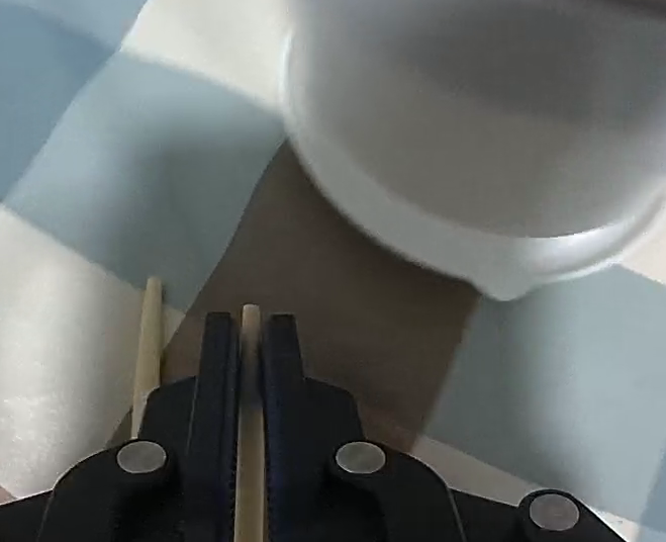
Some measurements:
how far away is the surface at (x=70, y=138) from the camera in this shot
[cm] 16.5 cm.
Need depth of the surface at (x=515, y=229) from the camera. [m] 0.125 m.
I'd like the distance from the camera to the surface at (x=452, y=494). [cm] 7.6 cm.
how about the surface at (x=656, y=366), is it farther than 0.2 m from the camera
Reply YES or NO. NO.
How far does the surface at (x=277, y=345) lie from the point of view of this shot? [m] 0.109 m.
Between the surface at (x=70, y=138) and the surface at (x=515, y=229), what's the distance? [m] 0.124 m.
